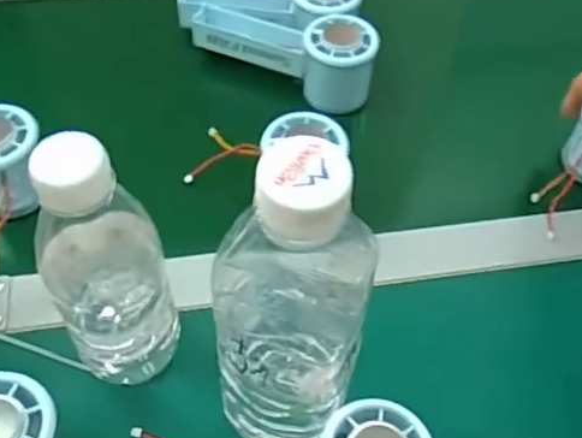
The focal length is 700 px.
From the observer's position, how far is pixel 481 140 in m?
1.37

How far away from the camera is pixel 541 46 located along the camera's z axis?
1.30 meters

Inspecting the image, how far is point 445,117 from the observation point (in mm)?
1402

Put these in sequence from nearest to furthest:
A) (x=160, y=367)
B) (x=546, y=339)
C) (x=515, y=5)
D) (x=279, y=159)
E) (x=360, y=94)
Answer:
1. (x=279, y=159)
2. (x=160, y=367)
3. (x=546, y=339)
4. (x=360, y=94)
5. (x=515, y=5)

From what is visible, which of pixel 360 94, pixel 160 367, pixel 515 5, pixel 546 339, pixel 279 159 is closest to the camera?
pixel 279 159

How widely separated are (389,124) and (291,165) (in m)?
1.25

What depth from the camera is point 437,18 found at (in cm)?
134.3

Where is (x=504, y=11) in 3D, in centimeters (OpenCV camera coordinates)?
(40.4, -39.2, 130.4)

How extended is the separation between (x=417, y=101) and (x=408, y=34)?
0.14 metres

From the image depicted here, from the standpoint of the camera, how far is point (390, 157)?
4.844 feet

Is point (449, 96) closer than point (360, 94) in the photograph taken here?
No

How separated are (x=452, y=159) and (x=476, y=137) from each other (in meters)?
0.07

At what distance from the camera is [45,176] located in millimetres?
284

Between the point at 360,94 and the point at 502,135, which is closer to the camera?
the point at 360,94

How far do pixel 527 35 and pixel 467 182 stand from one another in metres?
0.30

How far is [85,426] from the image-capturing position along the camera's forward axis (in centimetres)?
39.7

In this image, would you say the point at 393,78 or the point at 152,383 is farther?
the point at 393,78

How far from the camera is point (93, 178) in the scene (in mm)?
290

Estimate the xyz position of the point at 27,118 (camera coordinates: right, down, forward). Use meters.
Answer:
(-0.176, -0.067, 0.468)

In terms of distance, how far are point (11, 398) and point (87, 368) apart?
71 mm

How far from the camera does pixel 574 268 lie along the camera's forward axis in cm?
47.2

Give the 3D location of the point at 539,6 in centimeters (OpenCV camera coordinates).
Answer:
(45.9, -39.2, 127.2)

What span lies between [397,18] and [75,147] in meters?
1.16
